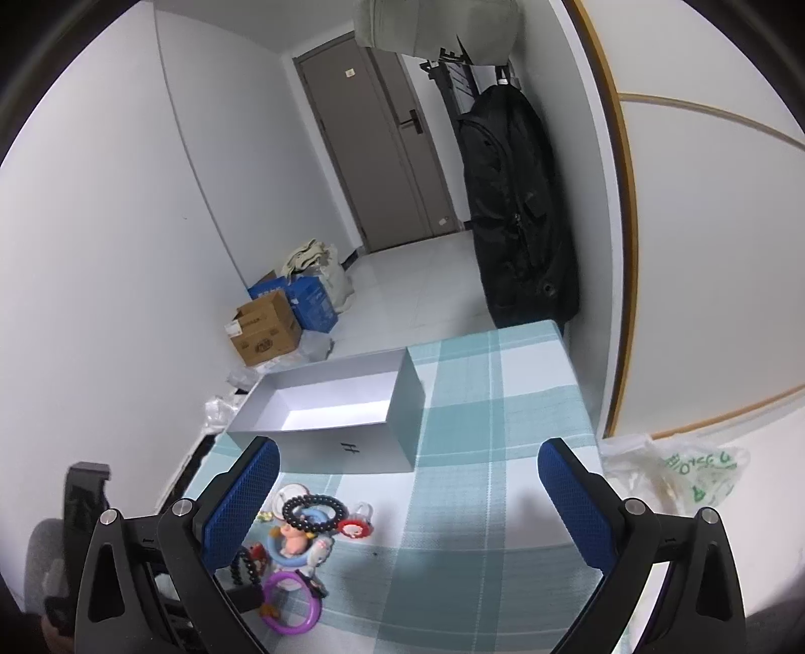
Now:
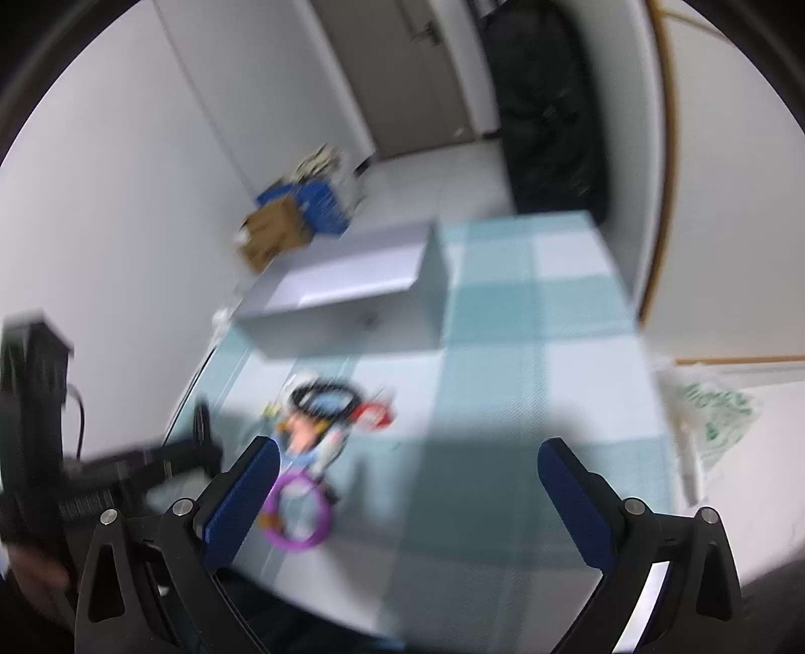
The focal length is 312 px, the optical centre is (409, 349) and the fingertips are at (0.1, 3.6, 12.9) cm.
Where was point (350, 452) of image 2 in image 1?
[335, 558]
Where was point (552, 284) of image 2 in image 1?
[516, 400]
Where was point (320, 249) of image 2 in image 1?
[306, 368]
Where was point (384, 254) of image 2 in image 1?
[363, 377]
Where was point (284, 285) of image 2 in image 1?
[273, 402]
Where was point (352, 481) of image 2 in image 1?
[337, 581]
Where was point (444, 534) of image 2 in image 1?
[416, 624]
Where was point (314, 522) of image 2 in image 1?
[305, 613]
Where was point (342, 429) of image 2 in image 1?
[327, 539]
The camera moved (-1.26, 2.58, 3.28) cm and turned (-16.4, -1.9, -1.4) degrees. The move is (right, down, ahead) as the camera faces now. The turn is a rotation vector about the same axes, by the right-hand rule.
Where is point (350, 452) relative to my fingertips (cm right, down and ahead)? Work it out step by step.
Match in image 1: (335, 558)
Lens distortion: too large to triangulate
Depth by eye ≈ 19.7 cm
Right of the camera ≈ -3.9 cm
Down from the camera ≈ 6.9 cm
From the fingertips = (right, down, depth) - fingertips = (-3.9, 6.9, 19.7) - (0.1, 3.6, 12.9) = (-4.0, 3.3, 6.8) cm
Between the fingers? no
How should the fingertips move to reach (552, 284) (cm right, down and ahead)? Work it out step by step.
Match in image 1: (516, 400)
Lens distortion: too large to triangulate
Depth by eye ≈ 23.7 cm
Right of the camera ≈ 11.9 cm
Down from the camera ≈ -5.4 cm
From the fingertips = (right, down, depth) - fingertips = (11.9, -5.4, 23.7) - (0.1, 3.6, 12.9) = (11.8, -9.0, 10.8) cm
Between the fingers? no
